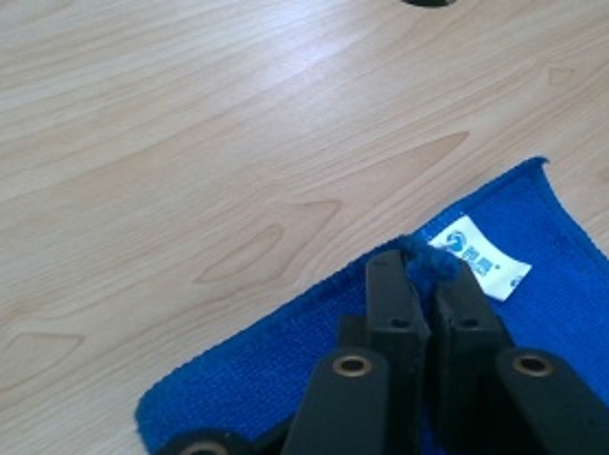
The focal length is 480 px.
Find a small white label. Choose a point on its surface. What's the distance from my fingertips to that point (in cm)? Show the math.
Where the fingertips would meet: at (404, 294), depth ~ 11.4 cm
Small white label: at (500, 272), depth ~ 17.4 cm
Forward = object depth - fingertip depth = 17.4 - 11.4 = 6.0 cm
Right of the fingertips ~ 4.0 cm
Down from the fingertips ~ -0.4 cm
Distance = sqrt(forward**2 + right**2 + down**2) = sqrt(6.0**2 + 4.0**2 + (-0.4)**2) = 7.2 cm
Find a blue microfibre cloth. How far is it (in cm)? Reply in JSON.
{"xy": [577, 313], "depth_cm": 17.3}
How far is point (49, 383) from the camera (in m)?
0.140
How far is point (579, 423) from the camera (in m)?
0.060
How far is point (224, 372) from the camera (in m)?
0.132
